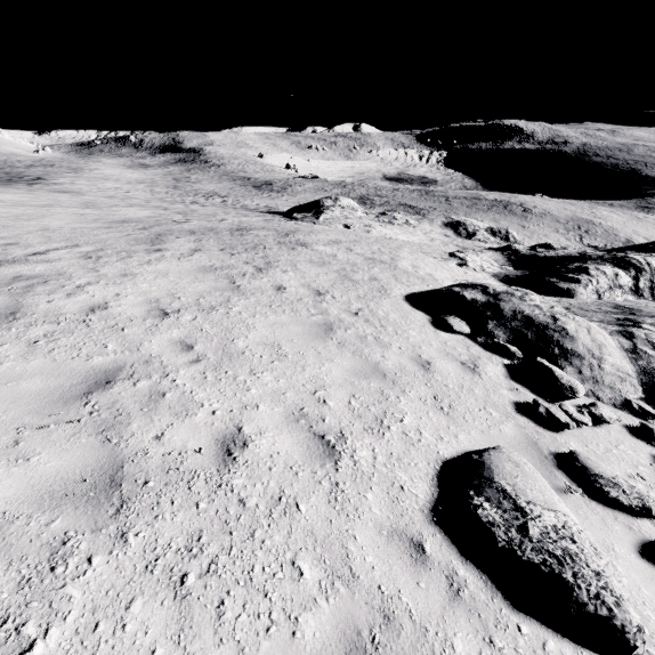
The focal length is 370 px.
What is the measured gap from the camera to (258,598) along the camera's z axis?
103 inches

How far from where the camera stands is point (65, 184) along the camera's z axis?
140 feet

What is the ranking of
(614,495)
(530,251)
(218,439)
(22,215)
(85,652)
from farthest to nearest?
(530,251) → (22,215) → (614,495) → (218,439) → (85,652)

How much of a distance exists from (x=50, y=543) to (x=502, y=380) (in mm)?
7194

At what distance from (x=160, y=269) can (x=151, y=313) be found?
281cm

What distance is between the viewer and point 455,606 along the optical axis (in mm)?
2950

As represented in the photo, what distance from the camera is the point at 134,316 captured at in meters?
6.22

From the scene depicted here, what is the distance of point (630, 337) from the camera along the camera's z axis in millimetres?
9700

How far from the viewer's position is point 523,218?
44.9 metres

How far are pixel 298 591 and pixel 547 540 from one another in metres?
2.40

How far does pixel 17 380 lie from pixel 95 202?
72.7 ft

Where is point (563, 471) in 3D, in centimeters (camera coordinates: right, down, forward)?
(319, 196, 503)

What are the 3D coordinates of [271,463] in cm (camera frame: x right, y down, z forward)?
(-60, 144, 378)

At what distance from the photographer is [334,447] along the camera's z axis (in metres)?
4.25

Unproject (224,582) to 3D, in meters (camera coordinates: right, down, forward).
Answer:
(-0.77, 1.91, 2.64)

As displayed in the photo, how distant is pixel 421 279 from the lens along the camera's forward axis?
14429 mm

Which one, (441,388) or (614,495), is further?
(441,388)

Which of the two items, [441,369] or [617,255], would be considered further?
[617,255]

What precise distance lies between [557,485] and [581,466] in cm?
62

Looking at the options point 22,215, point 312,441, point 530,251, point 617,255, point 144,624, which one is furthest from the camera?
point 530,251

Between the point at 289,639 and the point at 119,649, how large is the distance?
108 centimetres

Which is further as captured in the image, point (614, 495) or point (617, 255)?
point (617, 255)

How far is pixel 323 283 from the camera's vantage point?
34.5 feet
